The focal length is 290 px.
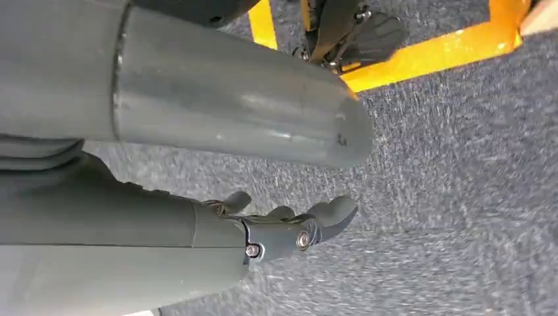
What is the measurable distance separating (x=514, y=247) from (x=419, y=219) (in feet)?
0.547

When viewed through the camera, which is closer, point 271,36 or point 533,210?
point 533,210

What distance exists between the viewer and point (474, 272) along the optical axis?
1.871 feet

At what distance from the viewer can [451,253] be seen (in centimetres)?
58.6

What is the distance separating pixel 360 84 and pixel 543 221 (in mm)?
421

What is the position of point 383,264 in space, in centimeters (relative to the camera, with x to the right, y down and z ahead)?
(24.1, 24.4, 65.9)

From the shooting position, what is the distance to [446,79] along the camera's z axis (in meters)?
0.543

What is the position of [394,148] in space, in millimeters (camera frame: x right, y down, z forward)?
(246, -25, 608)

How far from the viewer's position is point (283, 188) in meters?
0.752

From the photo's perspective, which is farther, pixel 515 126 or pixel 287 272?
pixel 287 272

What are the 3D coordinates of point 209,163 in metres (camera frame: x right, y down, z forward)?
(-0.211, 0.011, 0.861)

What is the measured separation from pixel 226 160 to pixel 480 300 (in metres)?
0.683

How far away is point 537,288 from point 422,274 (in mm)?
192

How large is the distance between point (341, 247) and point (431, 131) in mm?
338

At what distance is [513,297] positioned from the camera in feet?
1.788

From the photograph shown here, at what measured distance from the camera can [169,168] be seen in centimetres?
94.3

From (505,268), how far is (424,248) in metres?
0.142

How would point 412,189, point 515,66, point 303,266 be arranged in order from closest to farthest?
1. point 515,66
2. point 412,189
3. point 303,266

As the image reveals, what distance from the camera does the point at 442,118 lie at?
556 mm

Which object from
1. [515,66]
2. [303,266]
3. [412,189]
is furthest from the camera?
[303,266]

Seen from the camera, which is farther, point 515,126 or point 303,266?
point 303,266

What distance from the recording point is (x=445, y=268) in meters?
0.596

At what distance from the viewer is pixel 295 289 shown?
2.566ft
